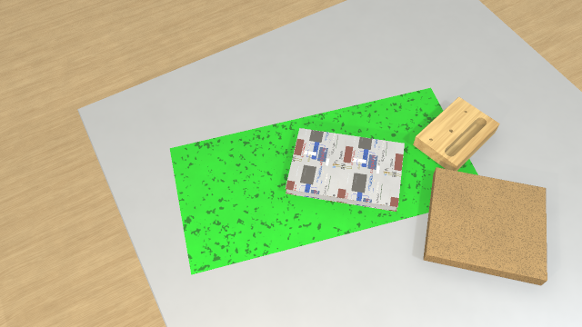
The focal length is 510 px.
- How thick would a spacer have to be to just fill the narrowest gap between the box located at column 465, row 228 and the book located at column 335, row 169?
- 2.1 in
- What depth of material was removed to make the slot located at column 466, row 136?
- 0.8 in
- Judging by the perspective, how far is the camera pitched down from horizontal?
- 58°
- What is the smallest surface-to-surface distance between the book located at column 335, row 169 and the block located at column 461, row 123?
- 0.8 in
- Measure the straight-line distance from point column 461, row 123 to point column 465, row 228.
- 8.4 in
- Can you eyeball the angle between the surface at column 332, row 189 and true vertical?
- 90°
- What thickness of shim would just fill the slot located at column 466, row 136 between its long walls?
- 0.8 in
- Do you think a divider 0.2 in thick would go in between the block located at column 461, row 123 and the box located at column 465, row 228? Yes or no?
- yes
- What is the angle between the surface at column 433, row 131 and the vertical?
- 90°
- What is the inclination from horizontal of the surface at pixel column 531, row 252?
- 0°
